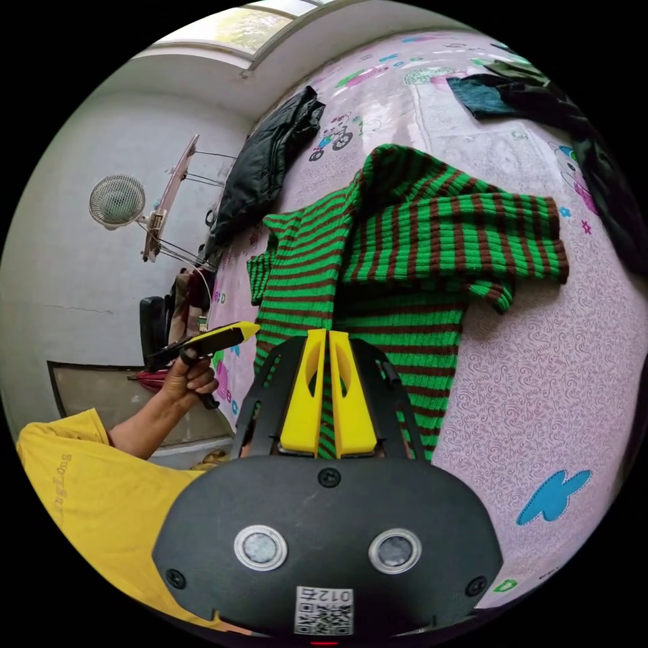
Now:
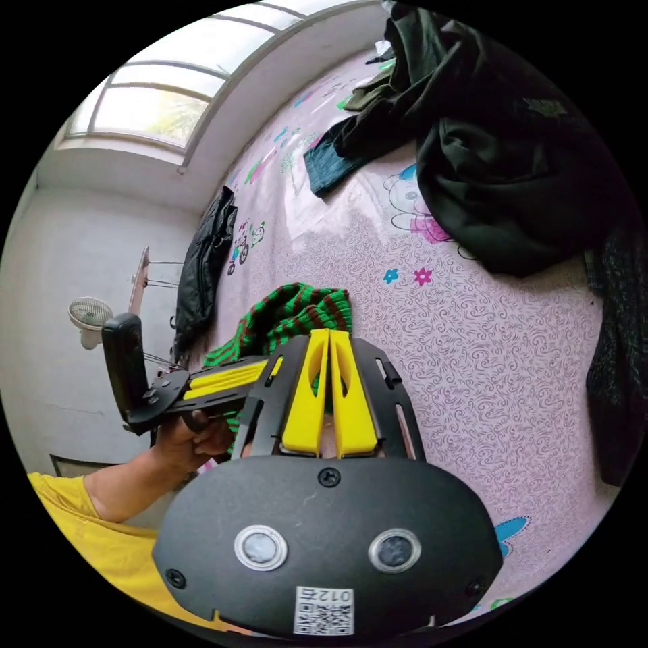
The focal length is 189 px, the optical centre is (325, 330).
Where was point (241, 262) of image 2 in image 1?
[336, 149]
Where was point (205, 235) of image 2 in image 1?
[281, 123]
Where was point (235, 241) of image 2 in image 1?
[326, 131]
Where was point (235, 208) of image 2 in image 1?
[322, 105]
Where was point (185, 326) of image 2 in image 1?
[238, 209]
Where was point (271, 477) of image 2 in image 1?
on the gripper
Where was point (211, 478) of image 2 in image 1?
on the gripper
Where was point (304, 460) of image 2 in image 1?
on the gripper
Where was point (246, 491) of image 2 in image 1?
on the gripper
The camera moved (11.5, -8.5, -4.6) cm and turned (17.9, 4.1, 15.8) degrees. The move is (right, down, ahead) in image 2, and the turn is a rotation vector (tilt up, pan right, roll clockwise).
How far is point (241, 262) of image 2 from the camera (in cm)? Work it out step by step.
In image 1: (336, 149)
Lens distortion: too large to triangulate
Estimated depth ≈ 40.7 cm
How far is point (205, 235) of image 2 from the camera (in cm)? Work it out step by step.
In image 1: (281, 123)
Lens distortion: too large to triangulate
Estimated depth ≈ 52.8 cm
